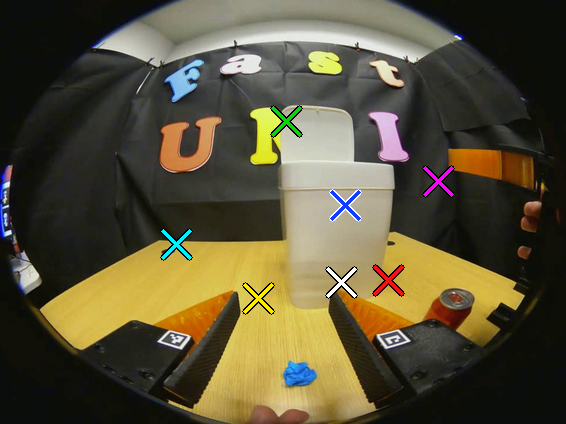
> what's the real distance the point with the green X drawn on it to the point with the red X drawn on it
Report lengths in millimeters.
Approx. 483 mm.
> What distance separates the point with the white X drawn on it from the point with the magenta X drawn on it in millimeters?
Approx. 761 mm.
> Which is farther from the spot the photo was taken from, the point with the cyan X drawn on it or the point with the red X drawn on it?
The point with the cyan X drawn on it.
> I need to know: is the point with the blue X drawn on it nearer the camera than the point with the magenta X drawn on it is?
Yes.
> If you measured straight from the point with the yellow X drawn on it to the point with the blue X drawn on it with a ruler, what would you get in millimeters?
Approx. 255 mm.
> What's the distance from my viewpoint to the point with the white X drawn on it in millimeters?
Approx. 283 mm.
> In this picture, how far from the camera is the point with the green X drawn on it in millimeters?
Approx. 411 mm.
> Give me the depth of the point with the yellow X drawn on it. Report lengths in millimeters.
Approx. 330 mm.
